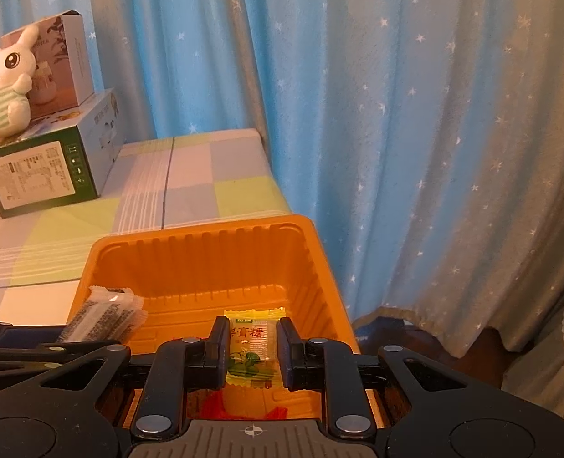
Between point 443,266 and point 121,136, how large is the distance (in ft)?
3.076

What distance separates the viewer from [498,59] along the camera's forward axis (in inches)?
22.38

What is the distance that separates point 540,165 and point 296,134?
0.598 metres

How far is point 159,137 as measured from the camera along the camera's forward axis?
0.738 meters

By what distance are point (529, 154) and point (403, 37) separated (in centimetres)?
40.7

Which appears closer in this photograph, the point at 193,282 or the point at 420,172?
the point at 193,282

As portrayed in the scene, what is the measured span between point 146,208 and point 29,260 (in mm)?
183

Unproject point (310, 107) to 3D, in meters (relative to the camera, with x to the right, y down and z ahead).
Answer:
(0.067, -0.270, 0.728)

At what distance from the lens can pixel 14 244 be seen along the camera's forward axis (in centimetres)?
38.9

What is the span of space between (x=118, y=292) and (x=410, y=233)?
872 millimetres

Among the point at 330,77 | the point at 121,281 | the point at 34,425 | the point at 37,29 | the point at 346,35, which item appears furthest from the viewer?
the point at 330,77

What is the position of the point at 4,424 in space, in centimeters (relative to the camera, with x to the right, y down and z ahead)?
(-5.2, 3.7, 4.0)

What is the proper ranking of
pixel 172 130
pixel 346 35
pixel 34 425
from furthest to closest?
1. pixel 172 130
2. pixel 346 35
3. pixel 34 425

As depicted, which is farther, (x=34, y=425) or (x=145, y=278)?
(x=145, y=278)

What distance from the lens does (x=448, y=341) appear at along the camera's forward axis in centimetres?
105.9

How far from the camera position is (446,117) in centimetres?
69.4

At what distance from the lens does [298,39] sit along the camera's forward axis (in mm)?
619

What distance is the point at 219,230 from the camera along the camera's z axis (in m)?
0.313

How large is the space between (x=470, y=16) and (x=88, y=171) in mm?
769

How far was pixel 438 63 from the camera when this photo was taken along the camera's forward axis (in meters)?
0.613

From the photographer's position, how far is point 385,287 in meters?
1.057

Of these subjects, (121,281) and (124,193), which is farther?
(124,193)

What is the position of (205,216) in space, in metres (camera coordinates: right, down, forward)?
(-0.099, -0.016, 0.434)
